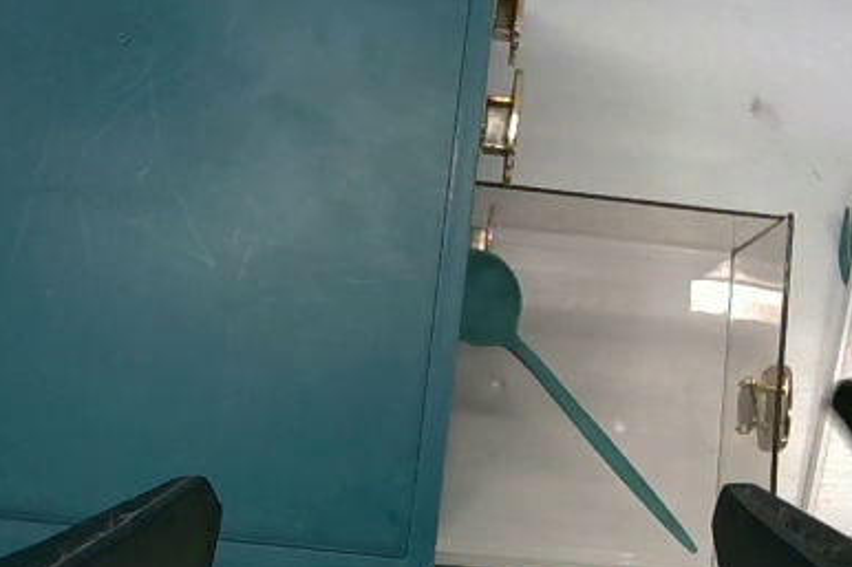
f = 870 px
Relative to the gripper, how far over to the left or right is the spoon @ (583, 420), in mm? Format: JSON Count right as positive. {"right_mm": 54}
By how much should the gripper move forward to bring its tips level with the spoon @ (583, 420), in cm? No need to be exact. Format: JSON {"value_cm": 22}
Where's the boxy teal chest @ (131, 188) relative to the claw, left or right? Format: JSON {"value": "left"}
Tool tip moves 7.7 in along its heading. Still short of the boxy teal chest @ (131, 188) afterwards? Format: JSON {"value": false}
